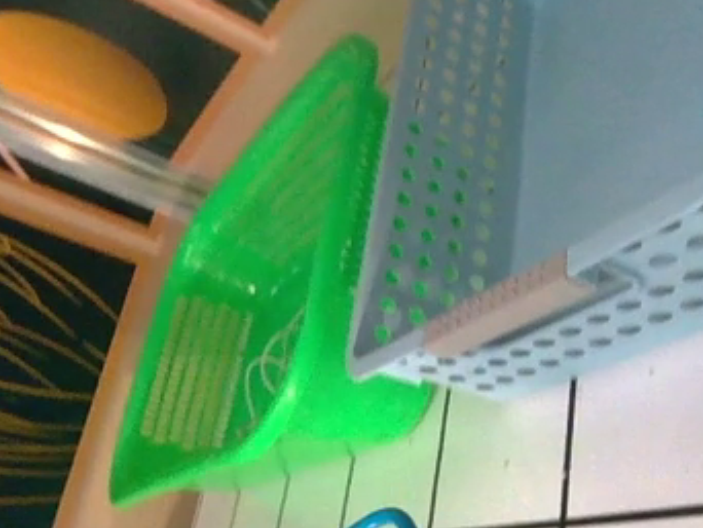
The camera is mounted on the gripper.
Q: How much farther from the viewer is the spot at column 264, row 79 than the spot at column 340, row 403? Roughly is fine.
A: 0.35 m.
Q: Of the spot at column 237, row 122 and the spot at column 500, row 440, which is a longer way from the camera?
A: The spot at column 237, row 122.
Q: Which one is farther, camera-wise: the spot at column 210, row 64 or the spot at column 547, row 107?
A: The spot at column 210, row 64 is further.
Q: distance camera the spot at column 60, row 261
Roughly is fine.
A: Roughly 0.85 m.
Q: Estimate how far the spot at column 60, row 261 lies from the spot at column 210, row 64 in the physical scene. Roughly is fine.
A: Estimated: 0.27 m.
Q: what is distance between the spot at column 547, row 107 and the spot at column 264, row 79
Roughly is fine.
A: Straight line: 0.36 m.
